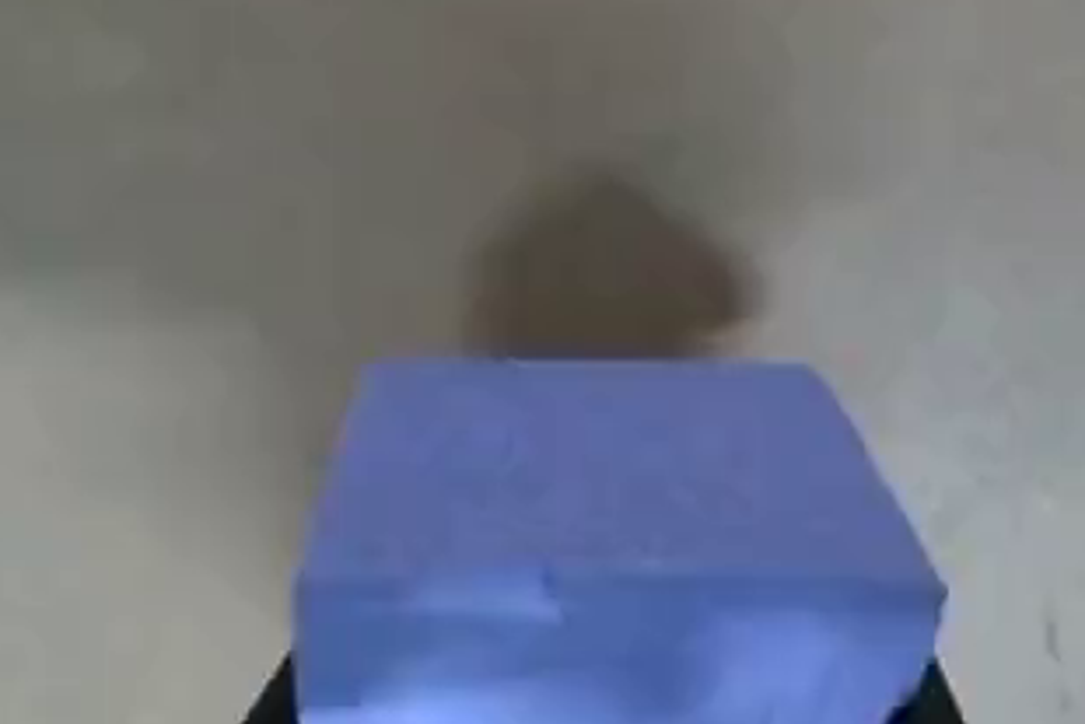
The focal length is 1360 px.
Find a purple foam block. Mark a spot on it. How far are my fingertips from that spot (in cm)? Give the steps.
Where the fingertips would meet: at (626, 655), depth ~ 15.6 cm
Purple foam block: at (614, 610), depth ~ 12.4 cm
Forward = object depth - fingertip depth = 12.4 - 15.6 = -3.2 cm
Right of the fingertips ~ 0.1 cm
Down from the fingertips ~ -1.5 cm
Total distance = sqrt(forward**2 + right**2 + down**2) = sqrt((-3.2)**2 + 0.1**2 + (-1.5)**2) = 3.5 cm
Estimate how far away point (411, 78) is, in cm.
18.3
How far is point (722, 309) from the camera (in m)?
0.195
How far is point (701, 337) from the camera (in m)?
0.196
